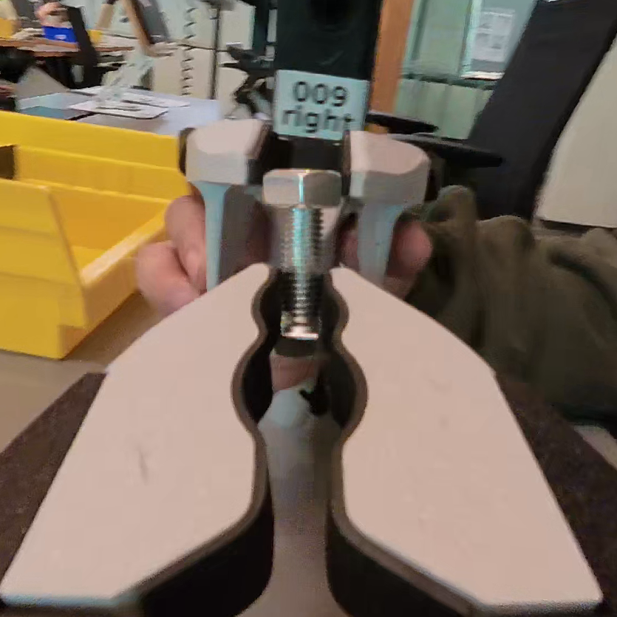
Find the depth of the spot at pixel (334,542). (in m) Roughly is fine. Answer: approx. 0.07 m
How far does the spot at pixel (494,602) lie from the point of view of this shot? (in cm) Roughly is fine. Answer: approx. 6 cm
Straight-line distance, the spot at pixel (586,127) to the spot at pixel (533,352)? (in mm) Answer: approx. 4153 mm
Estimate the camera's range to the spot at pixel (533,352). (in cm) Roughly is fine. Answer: approx. 34 cm
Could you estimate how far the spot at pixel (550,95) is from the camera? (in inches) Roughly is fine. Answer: approx. 47 in
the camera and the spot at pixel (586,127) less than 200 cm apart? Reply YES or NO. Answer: NO
